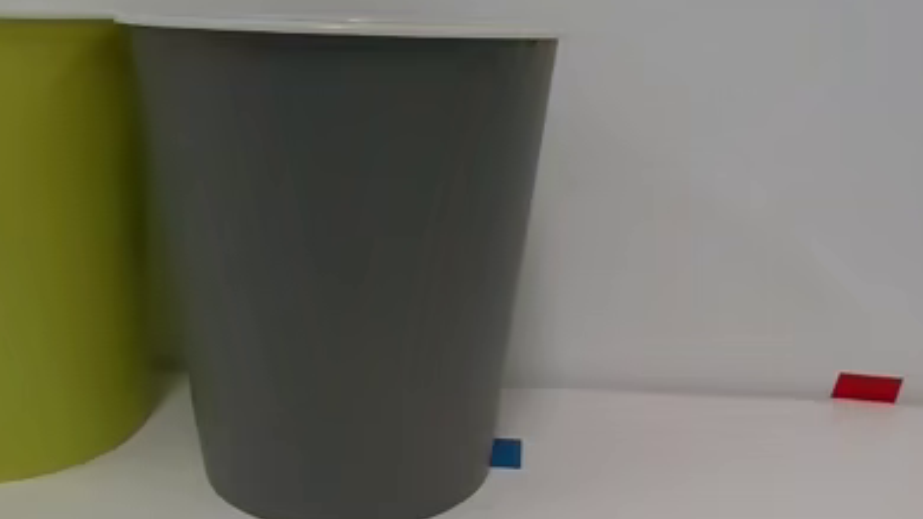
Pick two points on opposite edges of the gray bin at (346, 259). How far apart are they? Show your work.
Physical span ≈ 16.1 cm
Opposite edges: (176, 274), (517, 274)
Apparent span = 517 - 176 = 341 px
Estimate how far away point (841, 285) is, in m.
0.612
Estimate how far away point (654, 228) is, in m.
0.599
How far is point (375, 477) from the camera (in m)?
0.445
